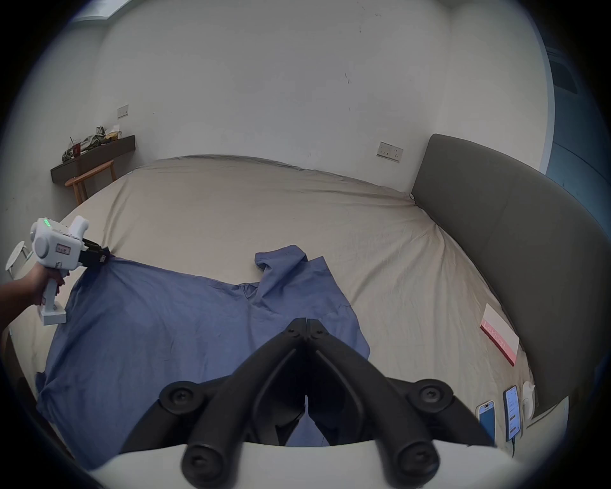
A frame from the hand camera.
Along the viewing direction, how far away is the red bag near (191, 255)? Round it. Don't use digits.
not found
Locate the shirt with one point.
(181, 330)
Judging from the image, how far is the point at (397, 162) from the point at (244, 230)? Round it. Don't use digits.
one hundred fourteen centimetres
